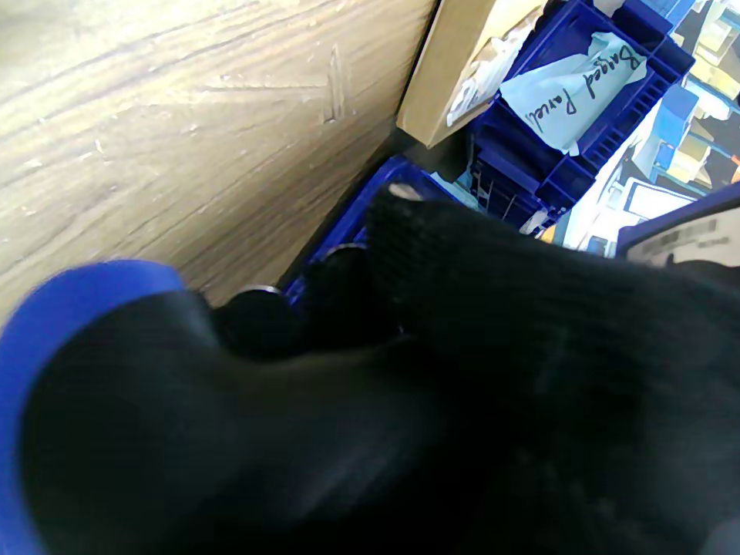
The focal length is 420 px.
Of the spot at (275, 56) and the spot at (0, 363), the one with the larger depth is the spot at (275, 56).
Between the spot at (40, 149) and the spot at (662, 79), the one more in the foreground is the spot at (40, 149).
Out of the spot at (527, 530) and the spot at (52, 119), closest to the camera is the spot at (527, 530).
The direct distance between the spot at (52, 119) and the spot at (275, 56) works out to 0.080 m.
By my estimate, the spot at (142, 238) is 0.185 m from the camera.
